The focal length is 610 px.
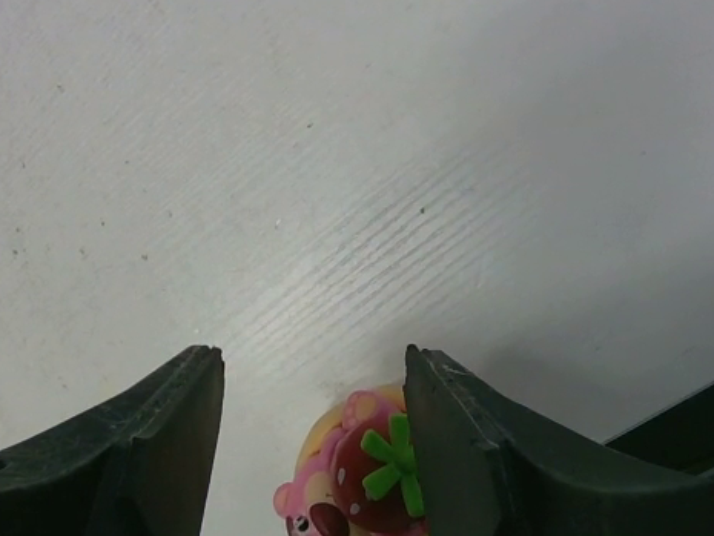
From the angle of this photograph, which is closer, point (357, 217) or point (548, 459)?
point (548, 459)

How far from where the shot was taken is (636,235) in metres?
0.182

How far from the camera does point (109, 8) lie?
0.242 m

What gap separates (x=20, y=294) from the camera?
0.254m

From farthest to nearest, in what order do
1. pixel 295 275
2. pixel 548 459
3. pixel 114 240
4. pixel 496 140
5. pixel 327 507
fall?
pixel 114 240 → pixel 295 275 → pixel 496 140 → pixel 327 507 → pixel 548 459

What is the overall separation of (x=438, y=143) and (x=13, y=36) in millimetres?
200

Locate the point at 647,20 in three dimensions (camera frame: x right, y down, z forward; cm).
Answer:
(8.6, -7.3, 18.2)

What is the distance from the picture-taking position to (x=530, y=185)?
0.628ft

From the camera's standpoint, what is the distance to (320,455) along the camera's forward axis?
0.184 metres

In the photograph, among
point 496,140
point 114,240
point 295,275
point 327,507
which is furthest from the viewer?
point 114,240

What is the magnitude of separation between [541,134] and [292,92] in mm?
87

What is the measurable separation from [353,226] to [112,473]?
144 millimetres

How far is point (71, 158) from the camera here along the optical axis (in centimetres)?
24.6

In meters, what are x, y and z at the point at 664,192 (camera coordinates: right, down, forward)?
(0.089, -0.022, 0.180)

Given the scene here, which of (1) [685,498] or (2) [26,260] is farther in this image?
(2) [26,260]

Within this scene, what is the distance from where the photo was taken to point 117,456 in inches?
3.04

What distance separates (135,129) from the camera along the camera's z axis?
0.777 feet

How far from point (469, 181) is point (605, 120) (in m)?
0.044

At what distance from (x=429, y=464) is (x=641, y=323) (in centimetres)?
8.9

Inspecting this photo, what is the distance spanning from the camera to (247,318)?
22.0cm

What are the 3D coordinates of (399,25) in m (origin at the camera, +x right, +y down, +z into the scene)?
(0.014, -0.082, 0.204)

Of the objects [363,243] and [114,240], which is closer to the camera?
[363,243]

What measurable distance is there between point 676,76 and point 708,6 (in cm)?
2.1
